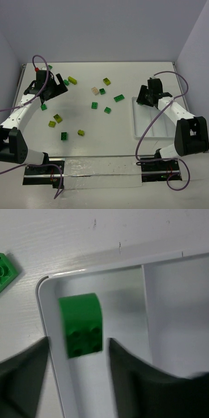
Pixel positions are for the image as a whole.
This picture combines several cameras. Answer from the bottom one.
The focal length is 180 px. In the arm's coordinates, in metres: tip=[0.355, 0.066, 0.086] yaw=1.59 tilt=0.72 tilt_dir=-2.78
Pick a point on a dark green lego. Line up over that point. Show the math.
Dark green lego: at (81, 324)
Spot straight below the gripper: (78, 341)
Error right in the image ~ 0.006 m
Error up in the image ~ 0.018 m
Image right, in the arm's axes = (cos(yaw), sin(yaw)) = (cos(1.59), sin(1.59)) = (-0.019, 1.000)
Image up, in the arm's axes = (-sin(yaw), cos(yaw)) = (-1.000, -0.019)
Move = error right * image right + error up * image up = 0.006 * (-0.019, 1.000) + 0.018 * (-1.000, -0.019) = (-0.018, 0.006) m
Target = tip + move = (0.355, 0.066) + (-0.018, 0.006) = (0.337, 0.072) m
Length of the move = sqrt((-0.018)**2 + 0.006**2) = 0.019 m
Lined up before the move (within 0.02 m)? 0.019 < 0.02, so yes
